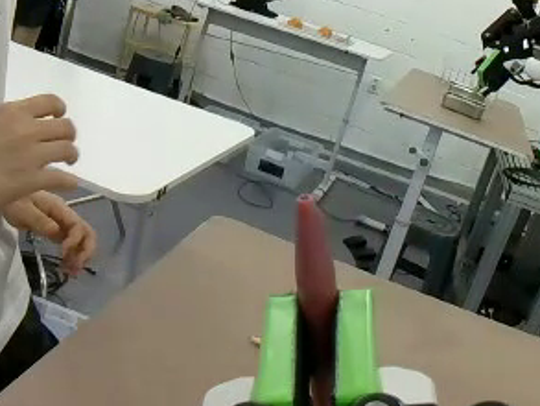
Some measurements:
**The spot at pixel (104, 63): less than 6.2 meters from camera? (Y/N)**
Y

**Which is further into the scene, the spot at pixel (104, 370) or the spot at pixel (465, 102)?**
The spot at pixel (465, 102)

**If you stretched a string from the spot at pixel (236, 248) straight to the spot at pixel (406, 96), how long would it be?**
Approx. 1.75 meters

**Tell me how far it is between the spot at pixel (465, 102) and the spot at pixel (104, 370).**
Approx. 2.28 meters

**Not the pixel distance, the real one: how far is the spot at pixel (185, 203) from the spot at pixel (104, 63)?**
Approx. 1.97 meters

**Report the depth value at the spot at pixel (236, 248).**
Approx. 1.00 meters

